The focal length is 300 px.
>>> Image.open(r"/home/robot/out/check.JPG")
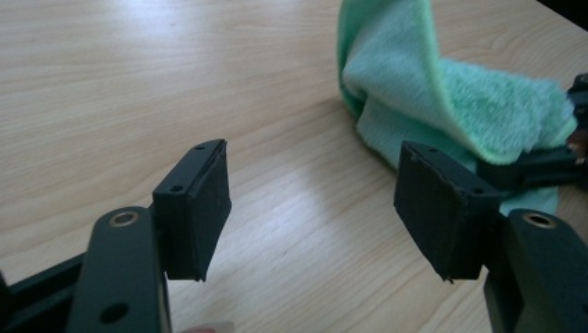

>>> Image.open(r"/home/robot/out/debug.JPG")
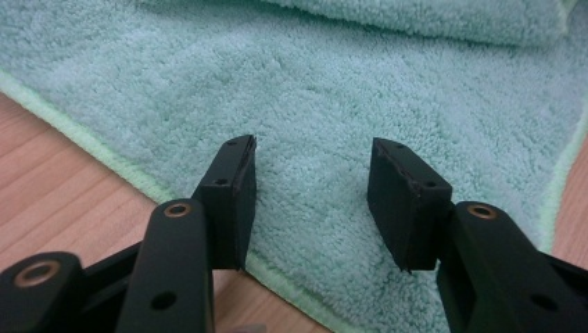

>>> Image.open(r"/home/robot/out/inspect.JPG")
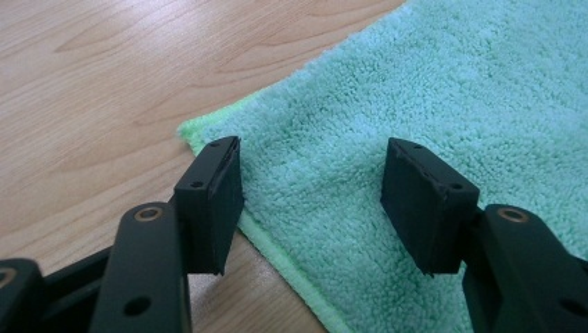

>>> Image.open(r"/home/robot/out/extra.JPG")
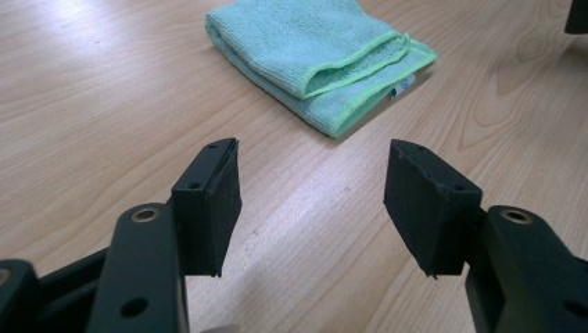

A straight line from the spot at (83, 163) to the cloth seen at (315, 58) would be 15 centimetres long.
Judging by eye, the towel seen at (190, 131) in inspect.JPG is 11 centimetres from the camera.
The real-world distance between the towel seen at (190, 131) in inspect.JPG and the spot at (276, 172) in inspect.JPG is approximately 4 centimetres.
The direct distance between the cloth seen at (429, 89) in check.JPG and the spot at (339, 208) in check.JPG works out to 8 centimetres.
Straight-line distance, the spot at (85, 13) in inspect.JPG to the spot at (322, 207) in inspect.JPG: 15 centimetres.
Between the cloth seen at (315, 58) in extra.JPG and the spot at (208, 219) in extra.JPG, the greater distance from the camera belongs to the cloth seen at (315, 58) in extra.JPG.
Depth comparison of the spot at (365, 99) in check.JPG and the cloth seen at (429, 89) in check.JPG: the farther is the spot at (365, 99) in check.JPG.
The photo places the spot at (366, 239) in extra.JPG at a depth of 15 centimetres.
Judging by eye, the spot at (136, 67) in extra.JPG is 22 centimetres from the camera.
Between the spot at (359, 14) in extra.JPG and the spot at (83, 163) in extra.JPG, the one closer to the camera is the spot at (83, 163) in extra.JPG.
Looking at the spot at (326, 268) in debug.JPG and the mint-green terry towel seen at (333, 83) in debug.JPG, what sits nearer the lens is the spot at (326, 268) in debug.JPG.
